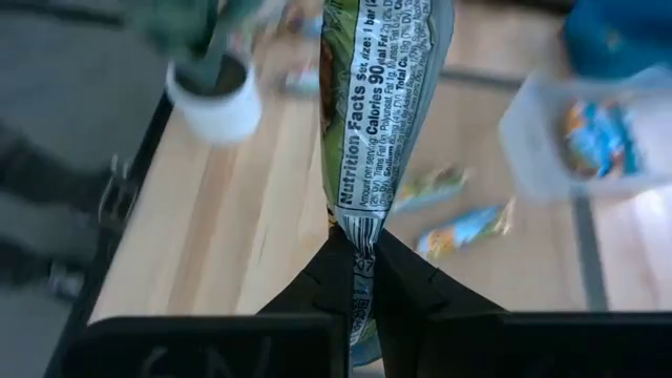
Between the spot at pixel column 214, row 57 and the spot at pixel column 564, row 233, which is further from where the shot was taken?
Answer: spot at pixel column 564, row 233
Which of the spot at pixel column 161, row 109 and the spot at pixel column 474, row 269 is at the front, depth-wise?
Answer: spot at pixel column 474, row 269
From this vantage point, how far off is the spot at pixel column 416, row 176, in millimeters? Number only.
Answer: 419
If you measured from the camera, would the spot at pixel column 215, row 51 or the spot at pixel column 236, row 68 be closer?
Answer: spot at pixel column 215, row 51
